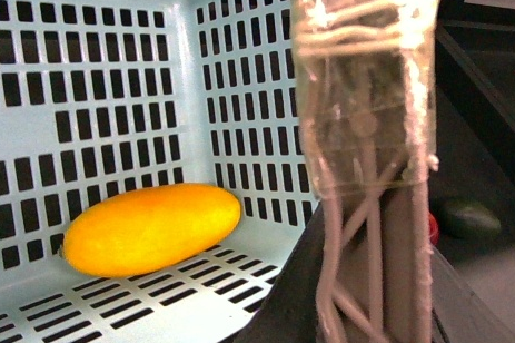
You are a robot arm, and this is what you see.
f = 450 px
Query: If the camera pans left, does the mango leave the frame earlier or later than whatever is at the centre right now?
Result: later
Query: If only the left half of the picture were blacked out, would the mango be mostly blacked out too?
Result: yes
